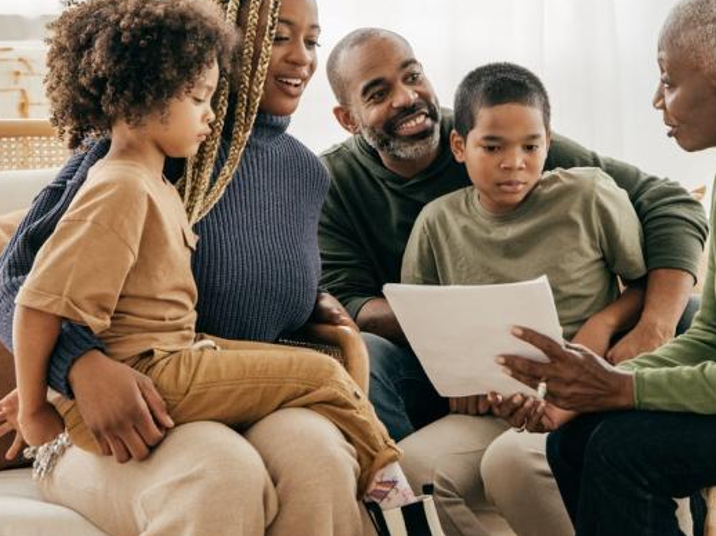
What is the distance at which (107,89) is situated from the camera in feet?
5.34

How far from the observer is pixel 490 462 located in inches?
74.2

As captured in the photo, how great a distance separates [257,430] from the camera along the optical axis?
5.33ft

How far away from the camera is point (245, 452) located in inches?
60.9

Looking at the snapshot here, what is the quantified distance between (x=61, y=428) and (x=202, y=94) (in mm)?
432

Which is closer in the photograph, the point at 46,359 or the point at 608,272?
the point at 46,359

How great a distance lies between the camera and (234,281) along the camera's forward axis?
1.78 m

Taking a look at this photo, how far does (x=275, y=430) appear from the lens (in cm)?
161

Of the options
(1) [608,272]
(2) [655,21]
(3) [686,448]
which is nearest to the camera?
(3) [686,448]

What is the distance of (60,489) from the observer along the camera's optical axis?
1.63m

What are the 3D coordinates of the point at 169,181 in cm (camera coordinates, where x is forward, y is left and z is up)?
(178, 24, 11)

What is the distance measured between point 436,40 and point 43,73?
41.1 inches

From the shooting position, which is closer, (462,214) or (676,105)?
(676,105)

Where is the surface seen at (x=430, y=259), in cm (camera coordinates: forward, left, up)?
(218, -12, 1)

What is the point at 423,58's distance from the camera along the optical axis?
3.31 metres

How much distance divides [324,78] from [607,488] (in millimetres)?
1828

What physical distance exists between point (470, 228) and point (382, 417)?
34 cm

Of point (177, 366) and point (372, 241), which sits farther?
point (372, 241)

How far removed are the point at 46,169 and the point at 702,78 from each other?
3.75ft

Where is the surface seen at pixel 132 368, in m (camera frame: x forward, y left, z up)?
(1.57, 0.26, -0.11)

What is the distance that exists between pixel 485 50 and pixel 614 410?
78.2 inches

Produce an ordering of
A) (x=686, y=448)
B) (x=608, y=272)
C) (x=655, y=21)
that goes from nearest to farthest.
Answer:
(x=686, y=448) → (x=608, y=272) → (x=655, y=21)

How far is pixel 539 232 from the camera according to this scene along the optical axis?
2105 mm
